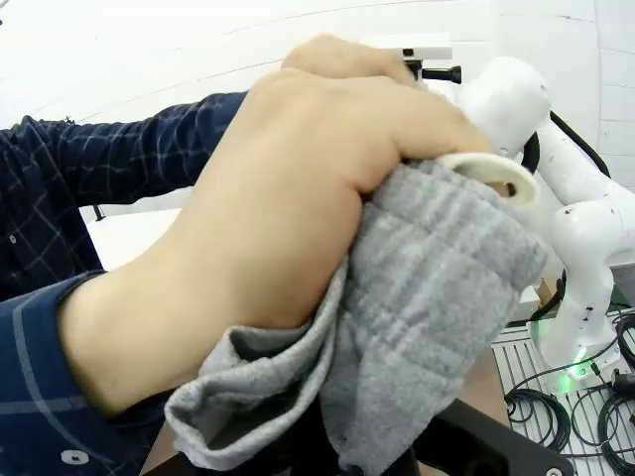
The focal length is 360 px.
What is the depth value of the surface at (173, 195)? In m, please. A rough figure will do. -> 1.9 m
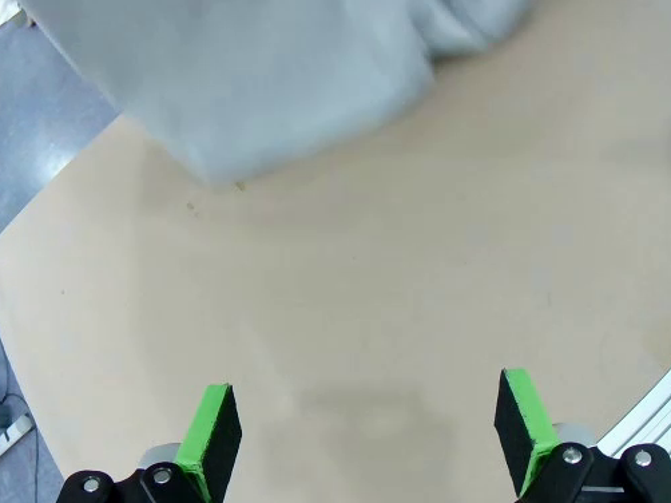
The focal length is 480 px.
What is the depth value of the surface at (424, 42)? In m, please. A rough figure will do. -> 0.4 m
